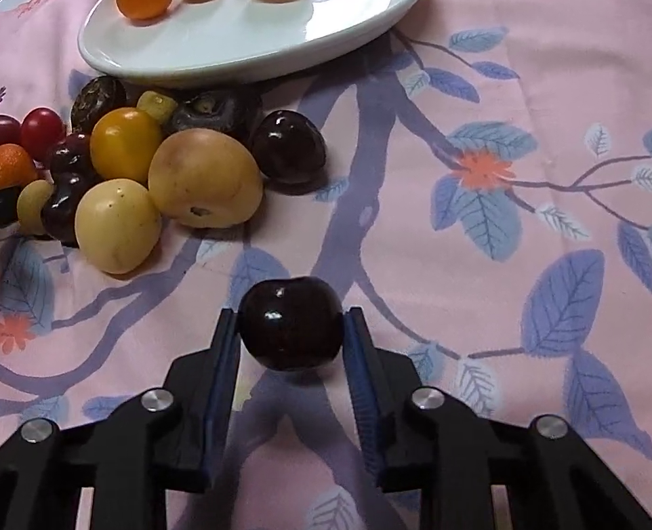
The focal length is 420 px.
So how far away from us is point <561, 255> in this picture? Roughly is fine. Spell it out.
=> Fourteen centimetres
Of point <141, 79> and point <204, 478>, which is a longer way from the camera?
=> Point <141, 79>
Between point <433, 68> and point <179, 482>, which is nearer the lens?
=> Point <179, 482>
